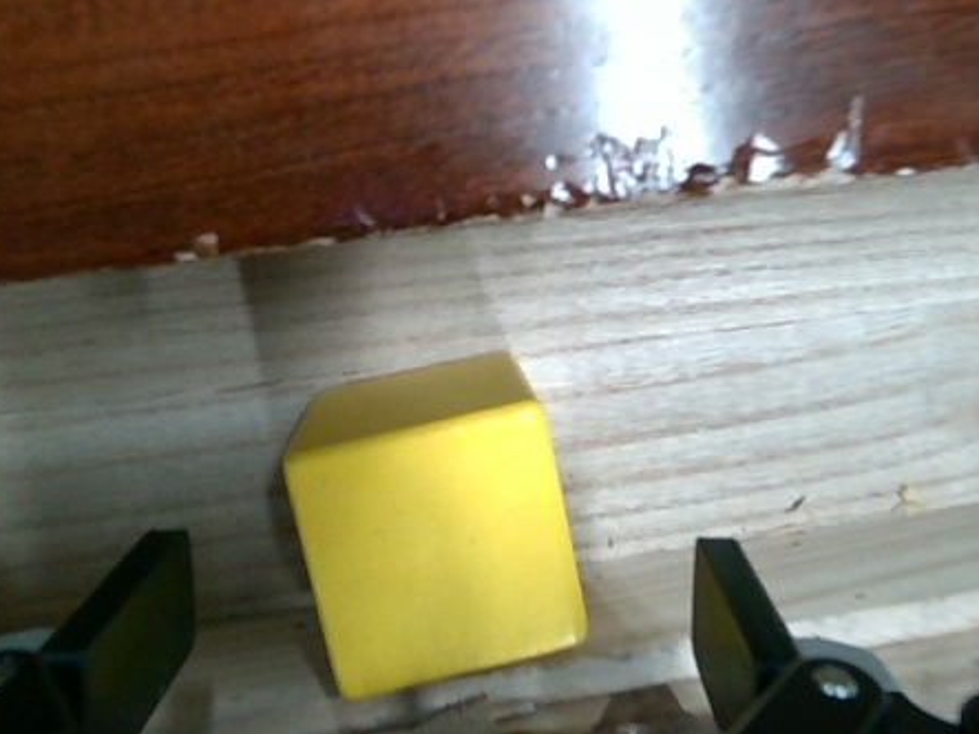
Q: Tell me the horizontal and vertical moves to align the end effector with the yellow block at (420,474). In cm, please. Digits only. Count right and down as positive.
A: (-0.6, -1.6)
